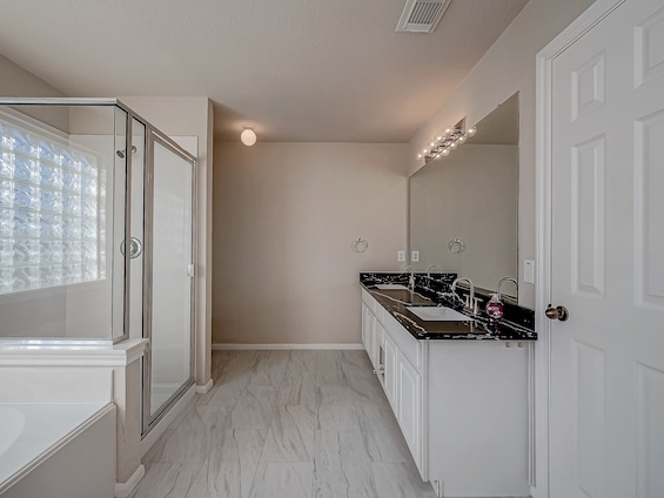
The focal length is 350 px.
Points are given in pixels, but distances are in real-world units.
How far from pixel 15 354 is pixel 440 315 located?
2447mm

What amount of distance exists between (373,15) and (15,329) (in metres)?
2.65

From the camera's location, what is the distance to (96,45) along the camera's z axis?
2180 millimetres

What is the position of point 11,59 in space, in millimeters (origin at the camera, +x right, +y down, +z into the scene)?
(-2197, -1298, 2331)

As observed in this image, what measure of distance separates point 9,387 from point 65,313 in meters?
0.53

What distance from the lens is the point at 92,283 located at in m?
2.16

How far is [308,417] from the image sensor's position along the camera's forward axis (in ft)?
8.31

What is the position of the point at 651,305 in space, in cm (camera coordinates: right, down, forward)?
(102, 18, 114)

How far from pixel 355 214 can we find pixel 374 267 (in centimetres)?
68

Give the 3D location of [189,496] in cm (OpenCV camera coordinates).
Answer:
(-71, 123, 172)

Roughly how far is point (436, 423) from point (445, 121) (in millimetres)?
2358

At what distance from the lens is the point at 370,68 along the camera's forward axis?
2445mm

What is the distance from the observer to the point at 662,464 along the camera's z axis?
111 cm

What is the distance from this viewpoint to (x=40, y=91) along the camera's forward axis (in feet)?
8.61

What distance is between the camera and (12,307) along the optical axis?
2.12m

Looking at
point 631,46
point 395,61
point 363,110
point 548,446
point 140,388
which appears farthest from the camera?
point 363,110

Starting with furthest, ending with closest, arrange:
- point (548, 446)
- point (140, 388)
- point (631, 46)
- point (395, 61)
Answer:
point (395, 61) → point (140, 388) → point (548, 446) → point (631, 46)

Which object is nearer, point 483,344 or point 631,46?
point 631,46

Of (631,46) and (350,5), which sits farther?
(350,5)

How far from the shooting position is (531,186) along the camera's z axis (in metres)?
1.80

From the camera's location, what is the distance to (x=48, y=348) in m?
1.71

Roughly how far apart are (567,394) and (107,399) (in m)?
2.12

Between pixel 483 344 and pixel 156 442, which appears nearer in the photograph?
pixel 483 344
